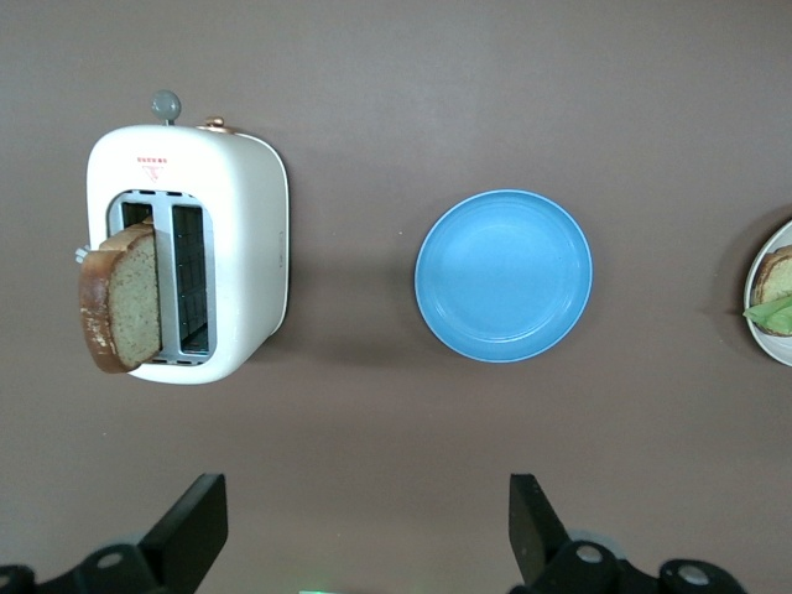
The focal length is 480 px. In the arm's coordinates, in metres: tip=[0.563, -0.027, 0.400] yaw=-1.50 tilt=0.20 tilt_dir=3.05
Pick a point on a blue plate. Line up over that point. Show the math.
Blue plate: pixel (504, 272)
Going straight down, the gripper lands at: (401, 255)
Error right in the picture: about 0.118 m
Error up in the picture: about -0.021 m
Picture right, in the arm's axes = (cos(yaw), sin(yaw)) = (cos(-1.50), sin(-1.50)) = (0.071, -0.997)
Picture up, in the arm's axes = (-sin(yaw), cos(yaw)) = (0.997, 0.071)
Move = error right * picture right + error up * picture up = 0.118 * (0.071, -0.997) + (-0.021) * (0.997, 0.071) = (-0.013, -0.119) m
Goal = tip + move = (0.563, -0.027) + (-0.013, -0.119) = (0.550, -0.146) m
Distance to move = sqrt((-0.013)^2 + (-0.119)^2) = 0.120 m
Already lined up (within 0.02 m)? 0.120 >= 0.02, so no
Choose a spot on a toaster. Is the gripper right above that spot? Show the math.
Toaster: pixel (210, 182)
Going straight down, the gripper lands at: (401, 255)
Error right in the picture: about -0.147 m
Error up in the picture: about 0.093 m
Picture right, in the arm's axes = (cos(yaw), sin(yaw)) = (cos(-1.50), sin(-1.50)) = (0.071, -0.997)
Picture up, in the arm's axes = (-sin(yaw), cos(yaw)) = (0.997, 0.071)
Move = error right * picture right + error up * picture up = -0.147 * (0.071, -0.997) + 0.093 * (0.997, 0.071) = (0.082, 0.153) m
Goal = tip + move = (0.563, -0.027) + (0.082, 0.153) = (0.645, 0.126) m
Distance to move = sqrt(0.082^2 + 0.153^2) = 0.174 m
Lined up (within 0.02 m)? 0.174 >= 0.02, so no
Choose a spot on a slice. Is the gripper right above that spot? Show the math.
Slice: pixel (119, 293)
Going straight down, the gripper lands at: (401, 255)
Error right in the picture: about -0.202 m
Error up in the picture: about 0.016 m, ignoring height (the point only appears below the landing spot because of the viewpoint)
Picture right, in the arm's axes = (cos(yaw), sin(yaw)) = (cos(-1.50), sin(-1.50)) = (0.071, -0.997)
Picture up, in the arm's axes = (-sin(yaw), cos(yaw)) = (0.997, 0.071)
Move = error right * picture right + error up * picture up = -0.202 * (0.071, -0.997) + 0.016 * (0.997, 0.071) = (0.002, 0.203) m
Goal = tip + move = (0.563, -0.027) + (0.002, 0.203) = (0.565, 0.176) m
Distance to move = sqrt(0.002^2 + 0.203^2) = 0.203 m
Lined up (within 0.02 m)? 0.203 >= 0.02, so no
